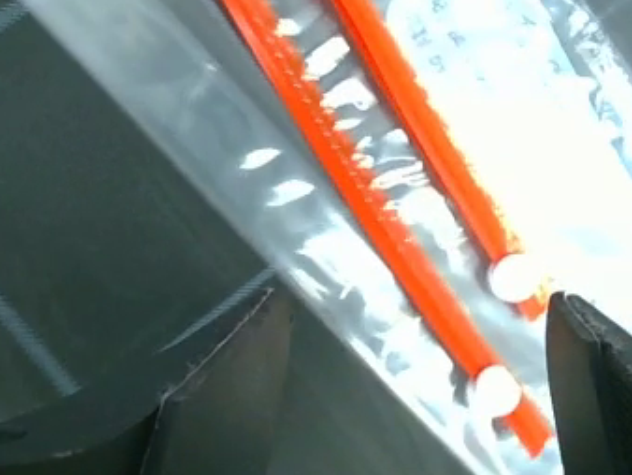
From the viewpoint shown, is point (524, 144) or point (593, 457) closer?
point (593, 457)

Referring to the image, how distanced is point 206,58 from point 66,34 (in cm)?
4.1

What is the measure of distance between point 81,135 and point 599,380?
0.572 feet

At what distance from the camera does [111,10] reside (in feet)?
0.760

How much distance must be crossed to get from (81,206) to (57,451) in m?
0.166

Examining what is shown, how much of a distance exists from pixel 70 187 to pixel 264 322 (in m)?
0.119

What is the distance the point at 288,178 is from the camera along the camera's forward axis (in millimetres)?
238

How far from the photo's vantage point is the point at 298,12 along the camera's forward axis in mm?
236

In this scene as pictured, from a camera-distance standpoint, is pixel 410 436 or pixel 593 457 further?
pixel 410 436

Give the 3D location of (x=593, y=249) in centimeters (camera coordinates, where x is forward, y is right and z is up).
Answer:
(24.8, 9.8, -0.4)

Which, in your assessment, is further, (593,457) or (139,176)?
(139,176)

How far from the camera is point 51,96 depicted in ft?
0.753

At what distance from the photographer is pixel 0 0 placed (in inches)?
8.97

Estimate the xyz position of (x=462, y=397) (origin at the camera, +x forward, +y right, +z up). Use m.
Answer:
(0.244, 0.050, -0.054)

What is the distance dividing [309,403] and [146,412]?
15.5cm

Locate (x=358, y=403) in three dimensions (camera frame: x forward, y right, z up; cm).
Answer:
(24.1, 1.4, -5.4)

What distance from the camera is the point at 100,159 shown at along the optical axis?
0.758ft

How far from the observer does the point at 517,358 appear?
24.5 cm

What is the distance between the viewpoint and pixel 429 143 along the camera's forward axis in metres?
0.236

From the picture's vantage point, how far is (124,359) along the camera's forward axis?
0.231m
